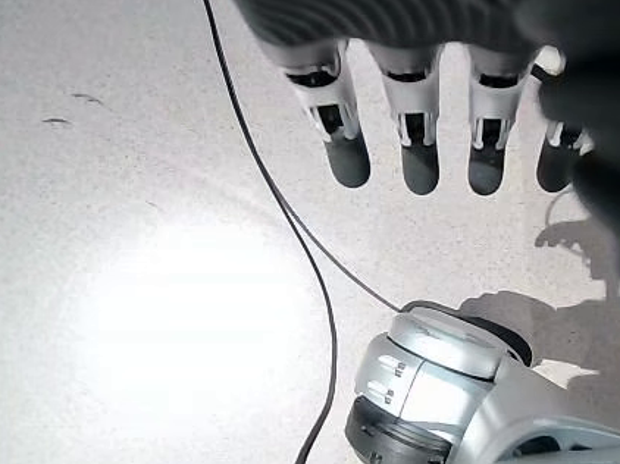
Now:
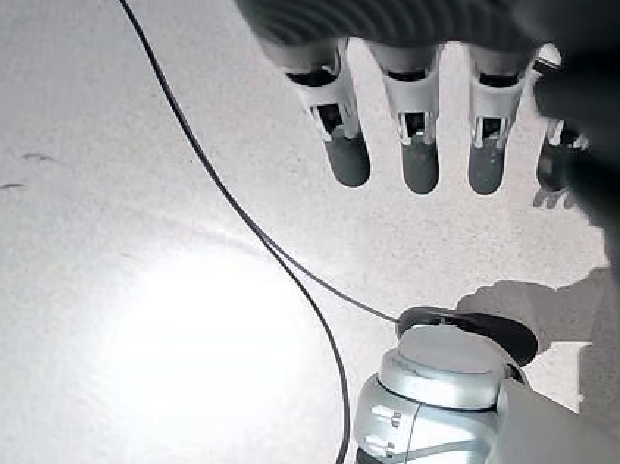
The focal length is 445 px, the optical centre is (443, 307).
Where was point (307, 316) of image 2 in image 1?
[314, 293]
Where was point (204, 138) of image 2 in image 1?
[248, 109]
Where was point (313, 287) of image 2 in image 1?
[326, 265]
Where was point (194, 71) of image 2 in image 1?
[251, 45]
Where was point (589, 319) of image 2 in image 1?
[586, 342]
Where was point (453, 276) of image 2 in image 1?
[461, 278]
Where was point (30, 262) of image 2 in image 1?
[58, 195]
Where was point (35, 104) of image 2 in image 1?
[95, 50]
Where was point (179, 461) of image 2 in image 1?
[164, 413]
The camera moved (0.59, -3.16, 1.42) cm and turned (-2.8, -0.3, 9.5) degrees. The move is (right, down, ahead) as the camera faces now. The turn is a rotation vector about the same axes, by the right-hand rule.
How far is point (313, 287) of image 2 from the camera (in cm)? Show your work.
Same point in image 1: (326, 265)
Lens distortion: small
Corrected for the turn = (326, 265) rotated by (2.8, 0.3, -9.5) degrees = (321, 263)
Shift in y = 263 - 287 = -24 px
Pixels from centre = 263 - 307 = -44 px
Depth = (focal length · move down - pixels from centre · move ahead) / shift = (445 · (-3.16) - (-44) · 1.42) / (-24) = (-1406.2 - (-62.48)) / (-24) = -1343.72 / (-24) = 56.0 cm
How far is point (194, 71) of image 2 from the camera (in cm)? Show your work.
Same point in image 1: (251, 45)
Lens distortion: small
Corrected for the turn = (251, 45) rotated by (2.8, 0.3, -9.5) degrees = (205, 52)
Shift in y = 52 - 71 = -19 px
Pixels from centre = 52 - 307 = -255 px
Depth = (focal length · move down - pixels from centre · move ahead) / shift = (445 · (-3.16) - (-255) · 1.42) / (-19) = (-1406.2 - (-362.1)) / (-19) = -1044.1 / (-19) = 55.0 cm
